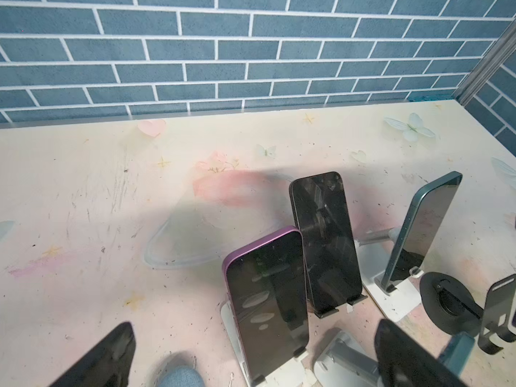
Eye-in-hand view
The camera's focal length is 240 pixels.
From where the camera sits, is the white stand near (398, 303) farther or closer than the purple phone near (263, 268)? Farther
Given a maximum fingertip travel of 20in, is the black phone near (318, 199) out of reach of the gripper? No
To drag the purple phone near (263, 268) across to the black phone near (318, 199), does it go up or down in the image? Up
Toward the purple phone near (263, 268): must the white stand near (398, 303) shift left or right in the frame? Left
